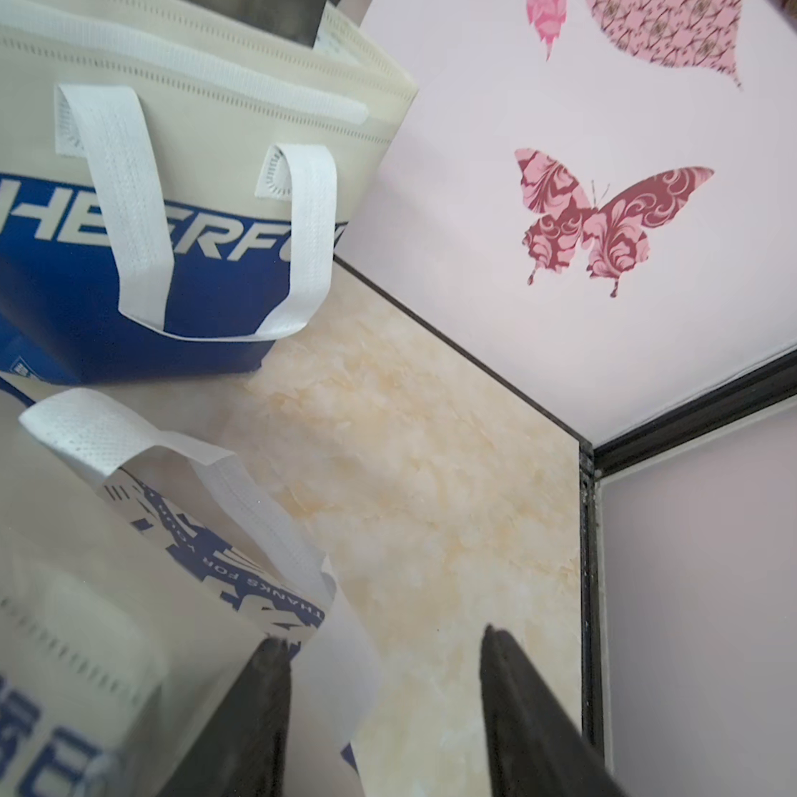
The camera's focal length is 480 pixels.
[request] Give the two-axis move, ignoring depth, that centers the gripper on the bag seen at (x=151, y=149). Answer in centimeters. Just the number. Count right and up as positive.
[reply] (-10.0, 8.1)
[request] to reach the white handle strap seen at (x=103, y=129) the gripper should move how much each direction in its frame
Answer in centimeters. Just the number. Use signs: + is right and up and forward.
[reply] (-11.2, 8.8, 14.9)
[request] if the hand moves 30 cm straight ahead, does it still fall short of the bag seen at (x=151, y=149)
(Y/N)
[reply] N
